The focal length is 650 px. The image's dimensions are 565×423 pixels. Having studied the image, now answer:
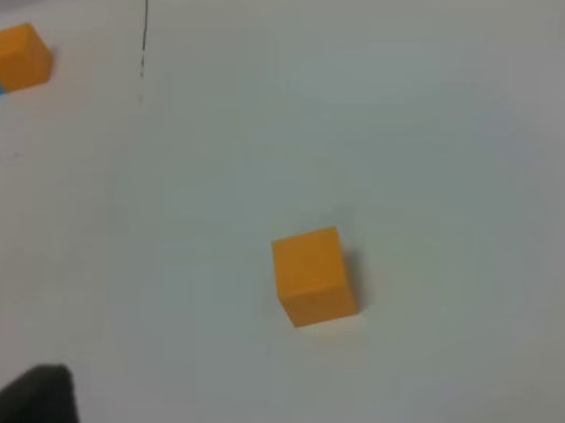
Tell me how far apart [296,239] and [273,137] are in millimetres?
117

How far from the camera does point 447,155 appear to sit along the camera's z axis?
0.395 meters

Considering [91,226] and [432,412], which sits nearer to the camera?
[432,412]

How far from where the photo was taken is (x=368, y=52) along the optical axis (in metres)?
0.468

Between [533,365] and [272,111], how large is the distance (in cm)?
23.8

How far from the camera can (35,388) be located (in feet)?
0.346

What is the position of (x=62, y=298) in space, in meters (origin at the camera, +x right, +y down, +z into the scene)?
(-0.129, 0.051, 0.388)

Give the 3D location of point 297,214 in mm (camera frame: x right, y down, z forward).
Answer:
(9, 2, 390)

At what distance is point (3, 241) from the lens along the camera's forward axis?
42.6cm

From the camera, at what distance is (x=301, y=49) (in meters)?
0.486

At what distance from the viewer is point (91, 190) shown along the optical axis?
439 mm

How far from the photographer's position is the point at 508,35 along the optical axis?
45.0 centimetres

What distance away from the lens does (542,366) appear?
0.304 m

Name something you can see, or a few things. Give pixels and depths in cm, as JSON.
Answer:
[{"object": "orange block", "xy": [314, 276], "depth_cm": 32.2}]

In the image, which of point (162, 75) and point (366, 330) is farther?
point (162, 75)

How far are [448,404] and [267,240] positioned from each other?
13.9 centimetres

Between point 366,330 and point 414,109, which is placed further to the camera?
point 414,109

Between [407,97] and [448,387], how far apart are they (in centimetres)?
20.2
